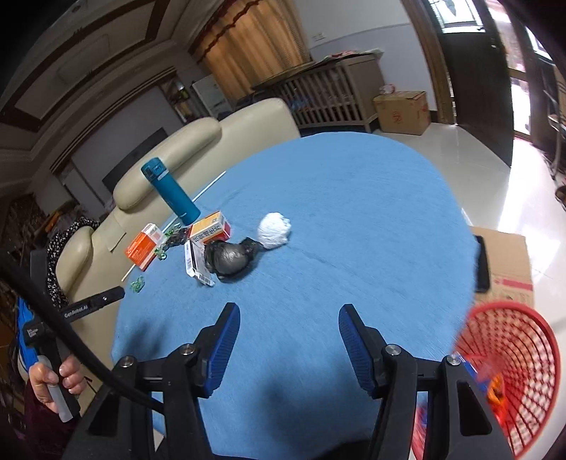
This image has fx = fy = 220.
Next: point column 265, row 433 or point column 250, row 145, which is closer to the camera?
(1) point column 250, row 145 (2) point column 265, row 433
2
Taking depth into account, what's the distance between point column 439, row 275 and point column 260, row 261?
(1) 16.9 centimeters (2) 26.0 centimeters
2
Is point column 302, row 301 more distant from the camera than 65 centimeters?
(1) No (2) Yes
1
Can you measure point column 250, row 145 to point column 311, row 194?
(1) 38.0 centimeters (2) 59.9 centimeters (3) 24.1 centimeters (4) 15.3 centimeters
2
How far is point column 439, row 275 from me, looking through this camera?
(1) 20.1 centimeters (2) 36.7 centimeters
1
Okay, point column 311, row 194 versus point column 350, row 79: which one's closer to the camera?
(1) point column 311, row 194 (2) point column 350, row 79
1
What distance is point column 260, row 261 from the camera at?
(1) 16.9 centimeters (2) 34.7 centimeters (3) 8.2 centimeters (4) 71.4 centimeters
2
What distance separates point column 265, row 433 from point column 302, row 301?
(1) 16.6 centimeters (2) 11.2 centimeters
1
